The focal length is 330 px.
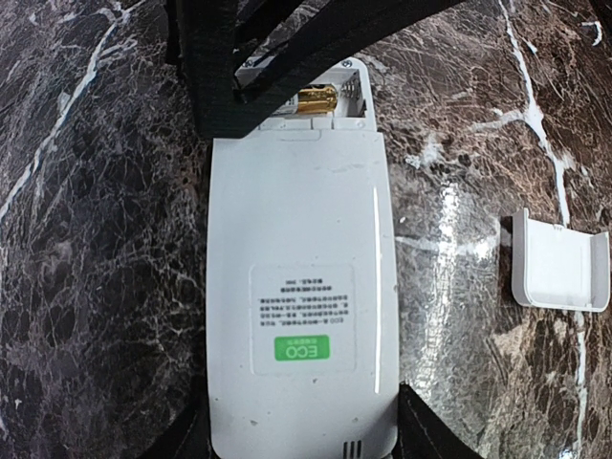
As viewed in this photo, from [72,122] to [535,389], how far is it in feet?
0.750

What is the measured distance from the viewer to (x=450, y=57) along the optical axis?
0.129 metres

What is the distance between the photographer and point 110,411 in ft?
0.307

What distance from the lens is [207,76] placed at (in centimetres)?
6.6

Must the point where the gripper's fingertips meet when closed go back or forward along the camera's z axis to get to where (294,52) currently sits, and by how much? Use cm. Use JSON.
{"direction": "back", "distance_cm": 2.1}

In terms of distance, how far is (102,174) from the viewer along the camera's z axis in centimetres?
11.3

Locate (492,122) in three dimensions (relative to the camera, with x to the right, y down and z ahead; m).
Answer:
(0.086, -0.047, 0.121)

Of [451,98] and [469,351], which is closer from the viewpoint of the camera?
[469,351]

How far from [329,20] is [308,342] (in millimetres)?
81

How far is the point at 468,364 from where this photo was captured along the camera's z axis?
100 millimetres

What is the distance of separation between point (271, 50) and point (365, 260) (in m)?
0.097

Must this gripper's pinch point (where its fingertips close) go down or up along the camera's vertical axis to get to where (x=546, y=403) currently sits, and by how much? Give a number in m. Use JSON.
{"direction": "down", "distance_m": 0.017}

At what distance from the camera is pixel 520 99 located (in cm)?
12.5

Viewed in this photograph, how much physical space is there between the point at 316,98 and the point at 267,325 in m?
0.075

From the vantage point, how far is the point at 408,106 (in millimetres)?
122

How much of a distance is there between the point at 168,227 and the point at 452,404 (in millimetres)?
119

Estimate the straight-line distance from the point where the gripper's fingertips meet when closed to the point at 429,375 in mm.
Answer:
44

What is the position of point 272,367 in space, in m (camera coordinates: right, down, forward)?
(-0.007, 0.037, 0.083)

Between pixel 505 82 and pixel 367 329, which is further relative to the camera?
pixel 505 82

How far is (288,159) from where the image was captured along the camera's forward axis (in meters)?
0.097

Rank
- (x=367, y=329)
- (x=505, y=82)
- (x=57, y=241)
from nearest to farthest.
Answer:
(x=367, y=329)
(x=57, y=241)
(x=505, y=82)

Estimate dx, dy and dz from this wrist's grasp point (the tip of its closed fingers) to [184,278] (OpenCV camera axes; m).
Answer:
(-0.041, -0.038, 0.013)

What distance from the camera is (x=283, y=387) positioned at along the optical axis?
0.082 metres

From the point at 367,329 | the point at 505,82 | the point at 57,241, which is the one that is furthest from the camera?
the point at 505,82

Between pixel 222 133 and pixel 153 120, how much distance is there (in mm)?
51

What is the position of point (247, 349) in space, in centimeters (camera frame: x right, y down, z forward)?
(-1.4, 3.2, 8.4)
